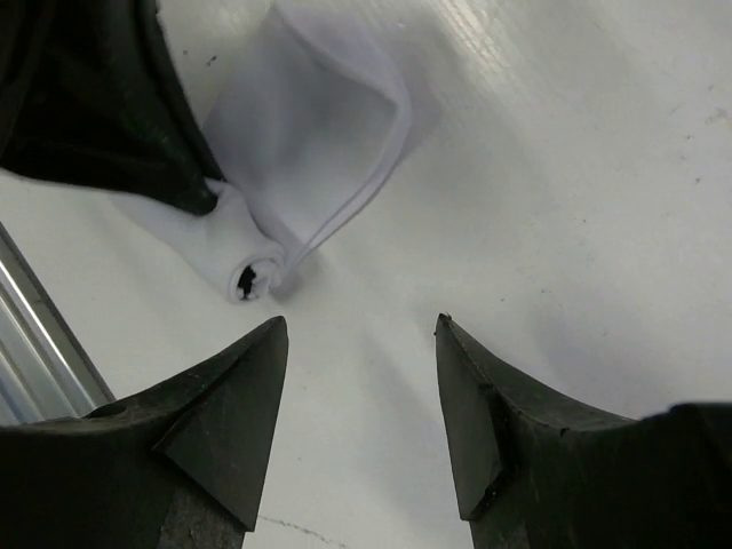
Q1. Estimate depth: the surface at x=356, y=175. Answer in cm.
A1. The depth is 21.0 centimeters.

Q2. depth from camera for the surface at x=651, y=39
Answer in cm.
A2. That's 16.9 centimeters.

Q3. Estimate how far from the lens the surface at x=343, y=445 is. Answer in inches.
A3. Depth: 9.3 inches.

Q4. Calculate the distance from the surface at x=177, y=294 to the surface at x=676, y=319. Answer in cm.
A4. That's roughly 24.3 centimeters.

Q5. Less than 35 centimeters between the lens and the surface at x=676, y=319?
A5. yes

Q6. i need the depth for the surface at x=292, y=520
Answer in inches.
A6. About 10.0 inches.

